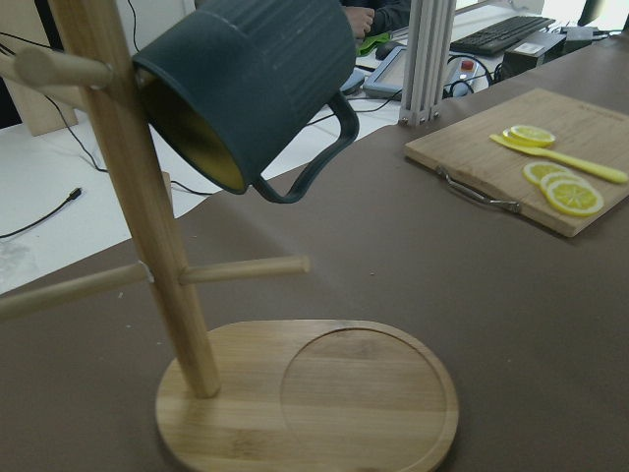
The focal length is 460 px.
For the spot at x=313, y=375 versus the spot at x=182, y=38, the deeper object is the spot at x=313, y=375.
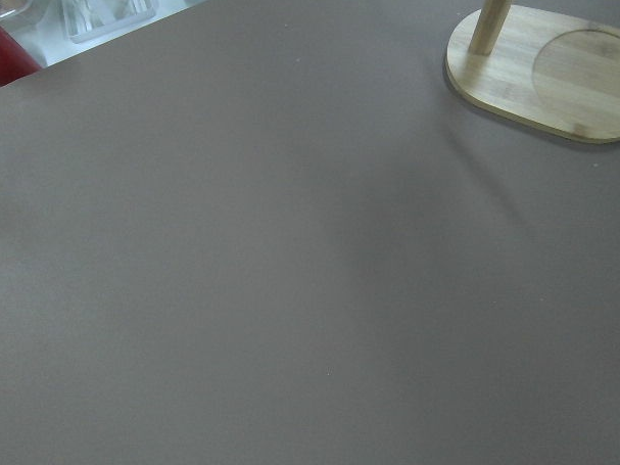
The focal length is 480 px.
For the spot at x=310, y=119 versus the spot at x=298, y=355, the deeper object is the spot at x=310, y=119.
